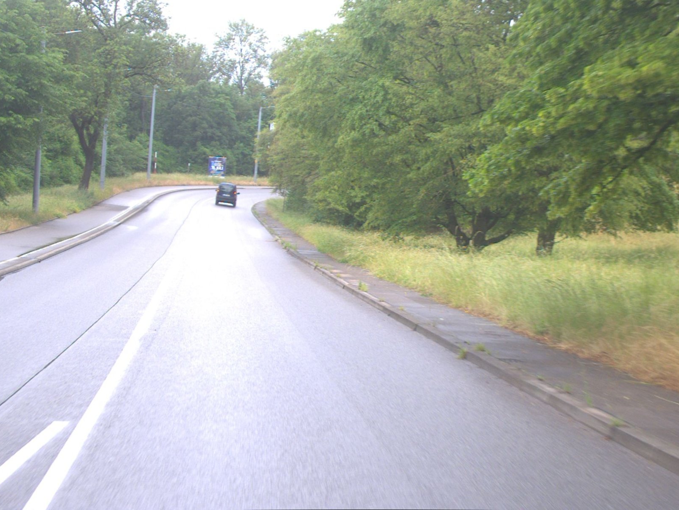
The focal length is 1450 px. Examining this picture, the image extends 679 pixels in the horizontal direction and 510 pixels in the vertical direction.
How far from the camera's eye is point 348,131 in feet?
159

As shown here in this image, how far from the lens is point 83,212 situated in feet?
249

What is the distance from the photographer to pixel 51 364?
1515 centimetres

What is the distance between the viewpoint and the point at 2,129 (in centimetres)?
5860

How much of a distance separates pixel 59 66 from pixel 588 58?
47.1 metres

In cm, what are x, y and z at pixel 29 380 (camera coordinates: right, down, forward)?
(-291, 117, 1371)

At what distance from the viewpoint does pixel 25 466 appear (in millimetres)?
9184

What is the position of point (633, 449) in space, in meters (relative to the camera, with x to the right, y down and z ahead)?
(2.03, 1.34, 10.04)

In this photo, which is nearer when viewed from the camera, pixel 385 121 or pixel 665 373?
pixel 665 373

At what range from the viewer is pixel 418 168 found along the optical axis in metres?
53.4

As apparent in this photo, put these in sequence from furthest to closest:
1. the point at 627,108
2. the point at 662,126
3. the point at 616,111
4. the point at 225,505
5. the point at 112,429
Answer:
the point at 662,126
the point at 627,108
the point at 616,111
the point at 112,429
the point at 225,505

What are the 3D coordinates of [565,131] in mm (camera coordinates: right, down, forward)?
(2330, -1262, 14979)

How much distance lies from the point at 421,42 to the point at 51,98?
812 inches

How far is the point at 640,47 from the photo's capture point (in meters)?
15.3

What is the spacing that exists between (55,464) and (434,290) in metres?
20.5

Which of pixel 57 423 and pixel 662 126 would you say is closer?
pixel 57 423

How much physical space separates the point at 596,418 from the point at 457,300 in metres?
15.1

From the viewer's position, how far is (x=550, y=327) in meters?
19.2

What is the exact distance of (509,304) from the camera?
22.5 m

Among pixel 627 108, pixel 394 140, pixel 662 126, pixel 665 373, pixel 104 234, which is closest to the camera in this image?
pixel 665 373

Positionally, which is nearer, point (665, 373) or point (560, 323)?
point (665, 373)

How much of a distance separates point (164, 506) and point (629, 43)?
9.71 m

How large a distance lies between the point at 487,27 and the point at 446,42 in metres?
6.05
